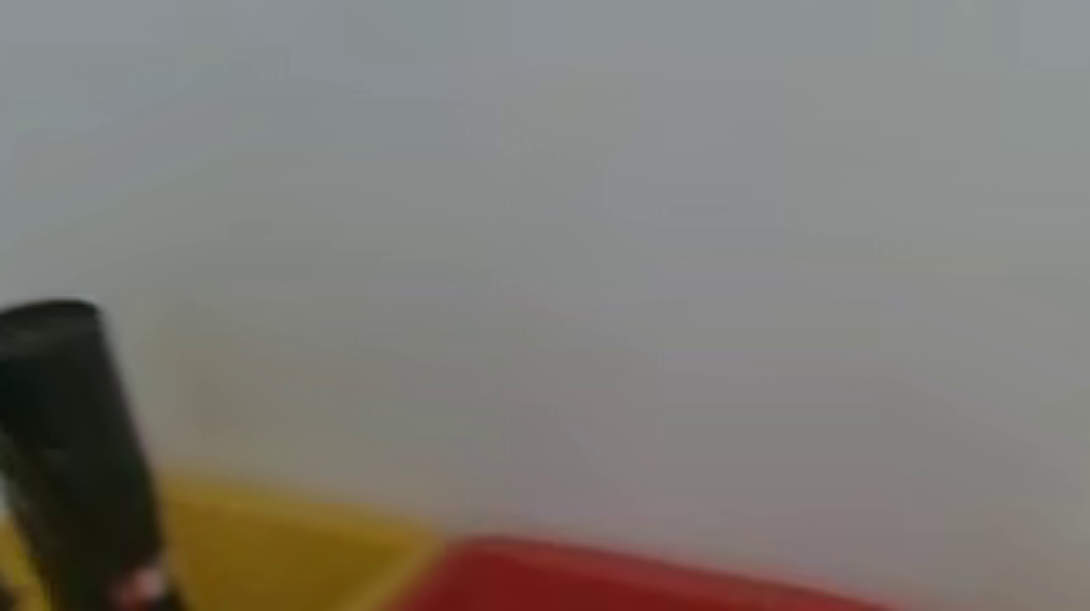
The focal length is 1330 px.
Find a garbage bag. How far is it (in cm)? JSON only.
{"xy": [65, 504], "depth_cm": 41.3}
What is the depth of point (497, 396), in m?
0.447
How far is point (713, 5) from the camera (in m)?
0.351
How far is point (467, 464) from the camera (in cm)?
46.6
